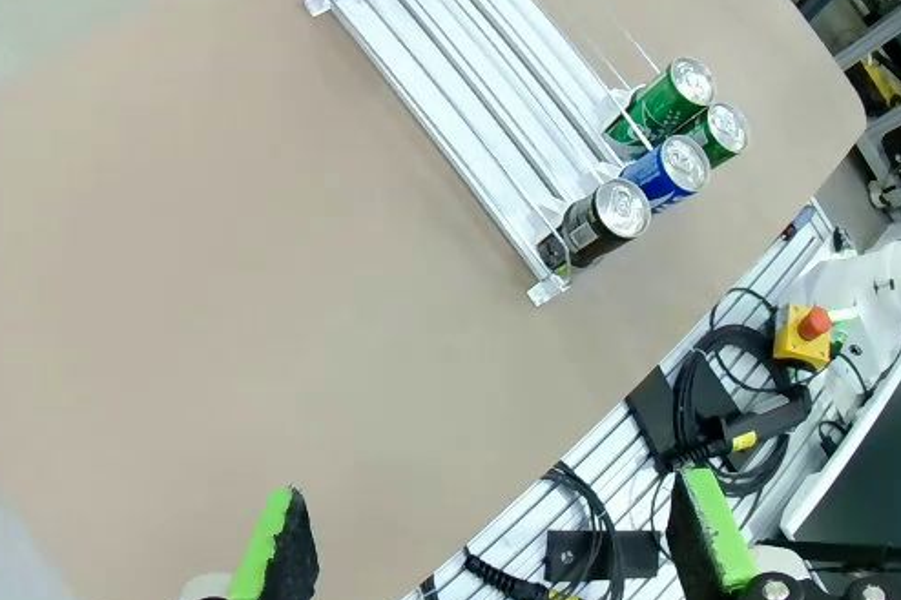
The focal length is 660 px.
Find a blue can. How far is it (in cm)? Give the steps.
Location: (673, 172)
Opposite edges: (653, 149), (685, 196)
Span in pixels = sqrt((685 - 653)^2 + (196 - 149)^2) = 57 px
Real span: about 4.7 cm
Distance = focal length * real span / span in pixels = 660 * 4.7 / 57 = 54.4 cm
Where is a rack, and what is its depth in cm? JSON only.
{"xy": [504, 93], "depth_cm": 64.4}
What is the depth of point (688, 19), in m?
0.768
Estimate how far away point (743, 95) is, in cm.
76.7
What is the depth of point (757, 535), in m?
0.812
